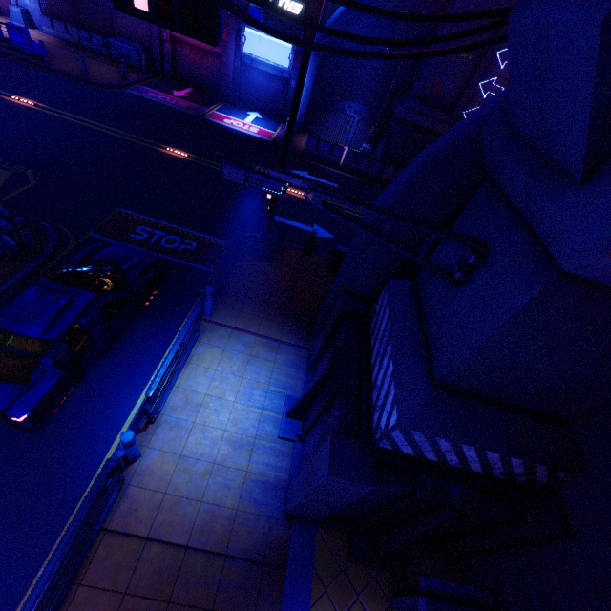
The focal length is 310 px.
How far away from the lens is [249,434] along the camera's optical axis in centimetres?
699

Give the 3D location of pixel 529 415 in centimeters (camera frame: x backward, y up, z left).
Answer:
(-411, -148, -301)

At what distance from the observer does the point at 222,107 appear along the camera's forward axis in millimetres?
22000

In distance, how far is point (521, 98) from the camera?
301cm

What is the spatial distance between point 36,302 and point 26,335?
698mm

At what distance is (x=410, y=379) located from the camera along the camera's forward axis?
13.9ft

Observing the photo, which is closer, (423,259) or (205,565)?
(423,259)

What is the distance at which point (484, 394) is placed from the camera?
3973mm

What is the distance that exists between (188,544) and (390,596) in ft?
12.7

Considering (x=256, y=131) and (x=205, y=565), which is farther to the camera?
(x=256, y=131)

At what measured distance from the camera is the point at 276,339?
9.03 m

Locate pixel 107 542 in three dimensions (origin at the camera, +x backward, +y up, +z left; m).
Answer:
(-5.17, -4.02, 3.35)

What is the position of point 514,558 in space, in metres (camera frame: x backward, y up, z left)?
(-5.31, -4.41, -3.63)

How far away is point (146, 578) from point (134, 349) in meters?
4.71

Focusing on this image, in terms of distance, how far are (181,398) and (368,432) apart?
452 centimetres

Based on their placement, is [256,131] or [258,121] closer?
[256,131]

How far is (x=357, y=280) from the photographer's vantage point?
22.1 feet

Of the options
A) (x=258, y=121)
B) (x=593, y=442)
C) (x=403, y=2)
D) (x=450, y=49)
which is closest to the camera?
(x=593, y=442)

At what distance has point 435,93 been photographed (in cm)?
1770

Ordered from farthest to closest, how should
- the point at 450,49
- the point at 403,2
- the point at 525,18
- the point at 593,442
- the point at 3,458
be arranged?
the point at 403,2
the point at 3,458
the point at 450,49
the point at 593,442
the point at 525,18

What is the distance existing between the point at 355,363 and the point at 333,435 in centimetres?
158

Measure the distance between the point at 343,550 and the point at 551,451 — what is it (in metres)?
4.26

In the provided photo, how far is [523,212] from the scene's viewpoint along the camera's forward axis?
3.14 metres
